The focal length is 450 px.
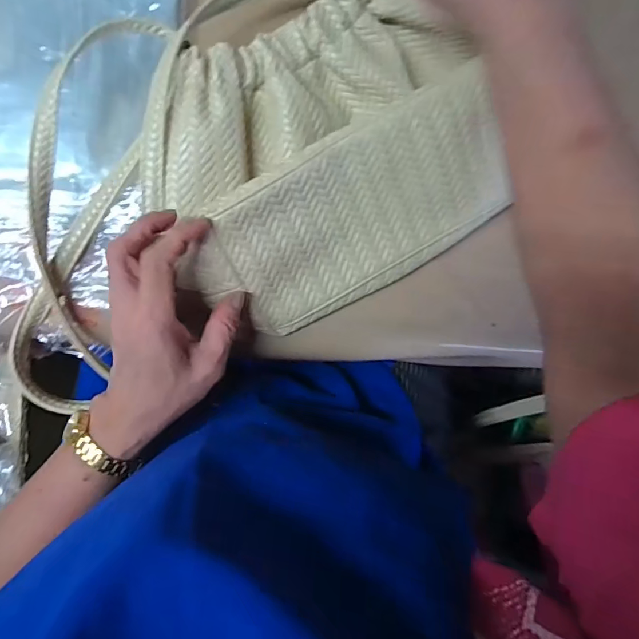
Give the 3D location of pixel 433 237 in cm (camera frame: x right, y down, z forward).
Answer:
(8.6, -6.6, 36.3)

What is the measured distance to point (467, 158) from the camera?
1.105 feet

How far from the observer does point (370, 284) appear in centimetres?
36.5

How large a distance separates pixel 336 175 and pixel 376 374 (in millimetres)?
218

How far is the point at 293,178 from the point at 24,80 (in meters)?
0.255

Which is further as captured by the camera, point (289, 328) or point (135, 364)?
point (289, 328)

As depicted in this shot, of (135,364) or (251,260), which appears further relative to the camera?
(251,260)

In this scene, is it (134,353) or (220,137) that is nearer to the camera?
(134,353)

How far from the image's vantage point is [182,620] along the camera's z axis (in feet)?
0.559

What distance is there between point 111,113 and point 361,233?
0.235 metres

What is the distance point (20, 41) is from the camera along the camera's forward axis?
335 millimetres

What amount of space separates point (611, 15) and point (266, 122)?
0.319m

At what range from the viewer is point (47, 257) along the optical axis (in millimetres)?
328

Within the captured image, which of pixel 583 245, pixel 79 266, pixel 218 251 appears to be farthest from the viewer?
pixel 79 266

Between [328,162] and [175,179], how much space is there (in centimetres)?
11.1

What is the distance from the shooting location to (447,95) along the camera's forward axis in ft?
1.015

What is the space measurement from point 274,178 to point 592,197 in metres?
0.183

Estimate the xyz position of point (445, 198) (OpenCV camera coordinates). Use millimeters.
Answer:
(92, -93, 348)

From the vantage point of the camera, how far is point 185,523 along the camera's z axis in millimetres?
185

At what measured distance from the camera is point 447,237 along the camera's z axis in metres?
0.369

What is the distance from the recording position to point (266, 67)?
324mm

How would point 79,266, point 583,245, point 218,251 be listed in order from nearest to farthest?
point 583,245, point 218,251, point 79,266

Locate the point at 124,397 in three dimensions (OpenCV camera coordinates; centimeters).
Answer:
(-13.1, 5.1, 28.5)
